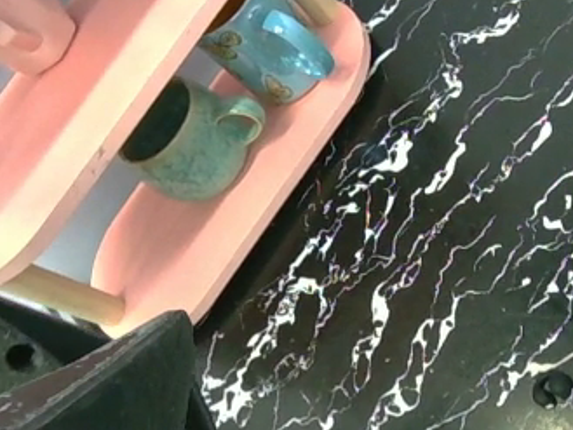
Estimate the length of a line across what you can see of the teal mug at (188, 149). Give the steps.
Actual size ~ 10.0 cm
Edges: (160, 189), (225, 98)
Size in the image = sqrt((225 - 160)**2 + (189 - 98)**2) = 112 px
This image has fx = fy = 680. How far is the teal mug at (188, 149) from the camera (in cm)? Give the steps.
Depth = focal length * actual size / size in the image = 680 * 10.0 / 112 = 60.7 cm
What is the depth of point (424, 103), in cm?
61.3
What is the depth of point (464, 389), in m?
0.491
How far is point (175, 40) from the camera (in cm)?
49.1
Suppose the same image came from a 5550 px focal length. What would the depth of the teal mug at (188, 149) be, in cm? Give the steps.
Depth = focal length * actual size / size in the image = 5550 * 10.0 / 112 = 495.5 cm
